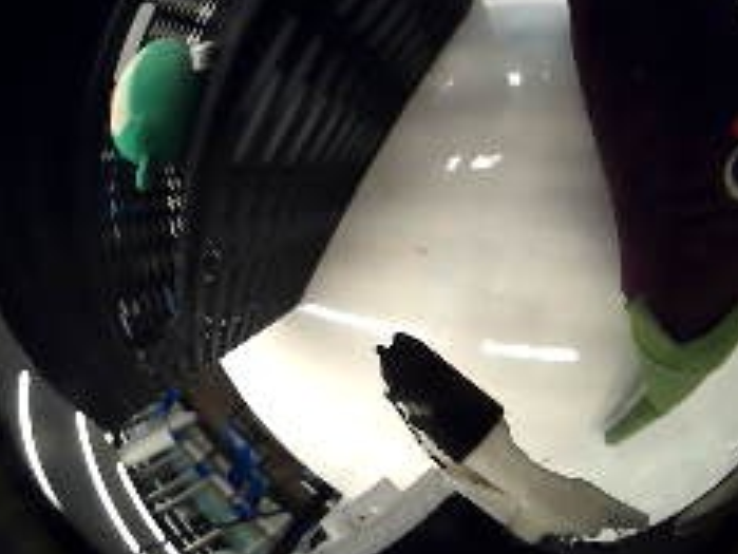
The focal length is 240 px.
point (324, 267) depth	14cm
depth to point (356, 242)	13cm
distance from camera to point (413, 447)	15cm
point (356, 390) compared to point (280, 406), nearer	point (356, 390)
